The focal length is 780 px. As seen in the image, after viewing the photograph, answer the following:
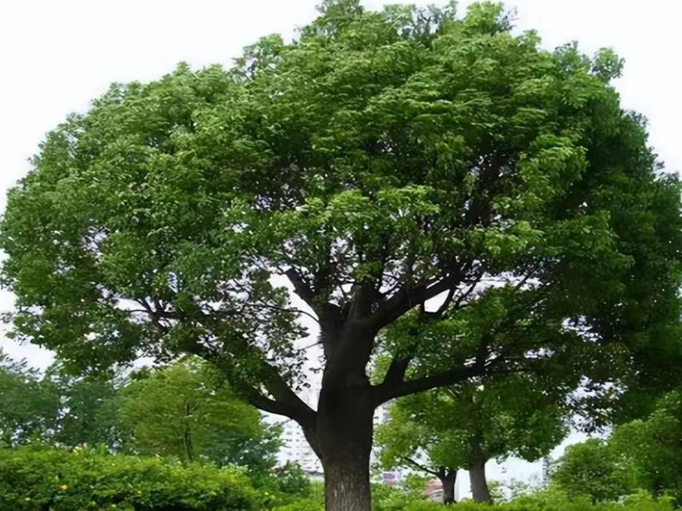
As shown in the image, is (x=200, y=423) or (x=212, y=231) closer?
(x=212, y=231)

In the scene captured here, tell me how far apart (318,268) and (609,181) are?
345 cm

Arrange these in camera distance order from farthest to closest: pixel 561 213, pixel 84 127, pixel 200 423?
pixel 200 423 → pixel 84 127 → pixel 561 213

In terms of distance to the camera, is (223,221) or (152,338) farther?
(152,338)

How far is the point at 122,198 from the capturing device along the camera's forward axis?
828 cm

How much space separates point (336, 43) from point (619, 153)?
3.48 meters

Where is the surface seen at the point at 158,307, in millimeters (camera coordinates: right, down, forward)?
(-2120, 599, 9082)

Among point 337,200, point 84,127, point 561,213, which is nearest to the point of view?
point 337,200

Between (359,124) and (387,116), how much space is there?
334 millimetres

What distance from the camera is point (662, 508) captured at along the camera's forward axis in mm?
13724

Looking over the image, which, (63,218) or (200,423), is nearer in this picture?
(63,218)

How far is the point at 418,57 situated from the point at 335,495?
5.14m

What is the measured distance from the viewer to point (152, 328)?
9.44 m

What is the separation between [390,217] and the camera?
740 cm

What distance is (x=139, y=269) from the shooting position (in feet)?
27.5

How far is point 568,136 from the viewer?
25.9ft

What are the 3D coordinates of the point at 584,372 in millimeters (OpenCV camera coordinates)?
(3038, 1456, 9760)

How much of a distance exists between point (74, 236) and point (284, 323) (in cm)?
275

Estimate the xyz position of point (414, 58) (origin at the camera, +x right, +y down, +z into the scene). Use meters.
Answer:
(0.77, -2.07, 8.24)

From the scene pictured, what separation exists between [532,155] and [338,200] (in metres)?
2.09

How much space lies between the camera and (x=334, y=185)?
8.10 meters

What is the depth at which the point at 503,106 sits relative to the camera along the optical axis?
26.5 feet

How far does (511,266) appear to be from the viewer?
8.59 meters
